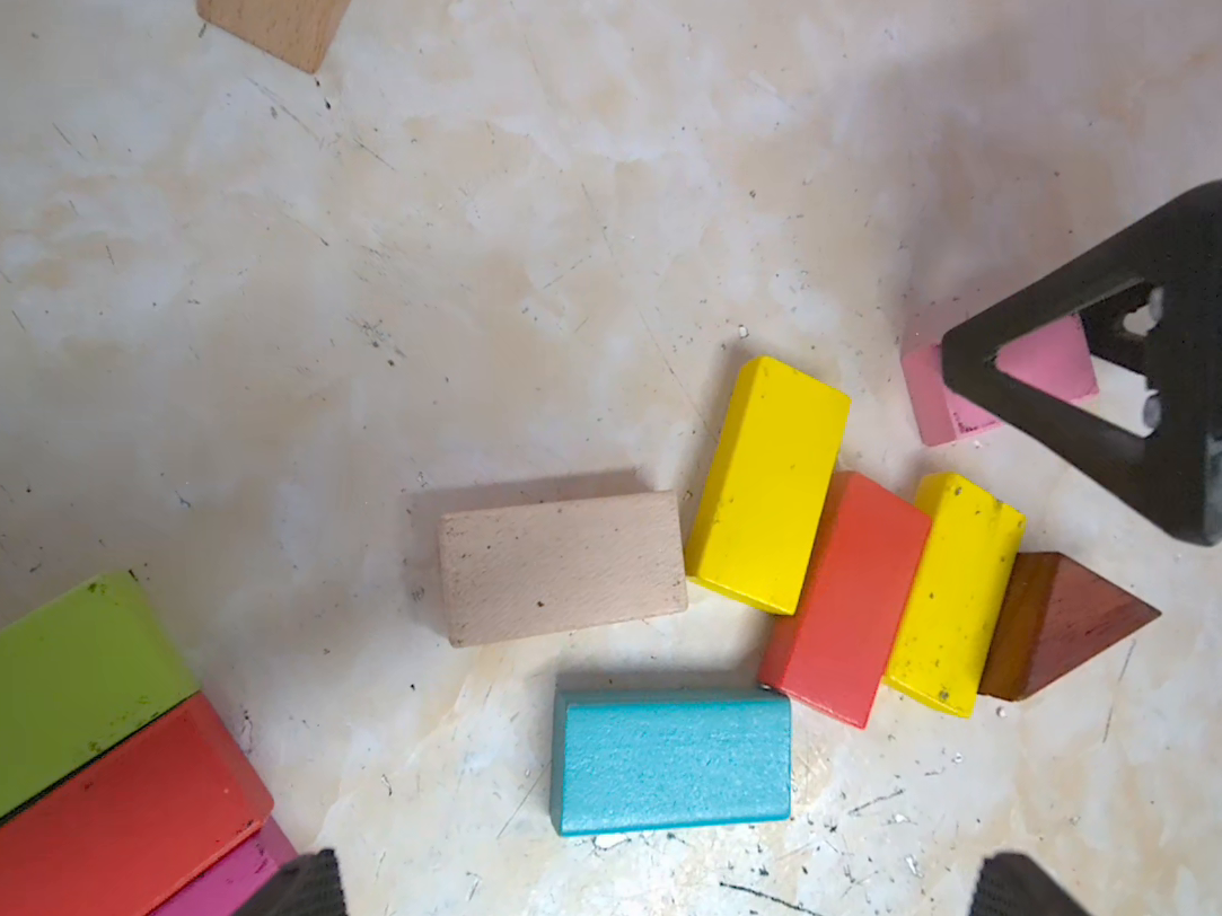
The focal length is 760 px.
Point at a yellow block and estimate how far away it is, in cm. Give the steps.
Location: (771, 472)
Edges: (735, 599), (802, 373)
Size in pixels = √((802 - 735)² + (599 - 373)²) = 236 px
Real size ≈ 6.1 cm
Depth = focal length · real size / size in pixels = 760 · 6.1 / 236 = 19.6 cm
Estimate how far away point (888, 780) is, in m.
0.223
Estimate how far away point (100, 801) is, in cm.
14.9
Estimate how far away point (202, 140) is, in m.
0.181
